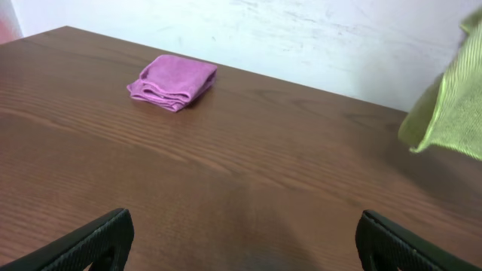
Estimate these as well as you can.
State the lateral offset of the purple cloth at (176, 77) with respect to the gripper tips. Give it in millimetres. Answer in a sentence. Taken left-right from the claw, the purple cloth at (176, 77) is located 120 millimetres to the left.
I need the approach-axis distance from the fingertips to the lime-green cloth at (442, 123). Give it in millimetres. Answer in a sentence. For the fingertips to be even with the lime-green cloth at (442, 123), the arm must advance 159 millimetres.
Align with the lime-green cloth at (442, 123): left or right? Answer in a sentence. With respect to the fingers, the lime-green cloth at (442, 123) is located on the right.
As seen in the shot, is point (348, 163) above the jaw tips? Yes.
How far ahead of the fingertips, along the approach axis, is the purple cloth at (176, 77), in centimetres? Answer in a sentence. To be level with the purple cloth at (176, 77), the gripper must still advance 37 centimetres.
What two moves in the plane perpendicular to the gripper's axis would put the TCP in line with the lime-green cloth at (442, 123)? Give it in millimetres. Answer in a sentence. Aligning the claw with the lime-green cloth at (442, 123) in the gripper frame takes 205 millimetres to the right and 25 millimetres down.
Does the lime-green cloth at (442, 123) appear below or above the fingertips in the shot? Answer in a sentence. In the shot, the lime-green cloth at (442, 123) is above the fingertips.
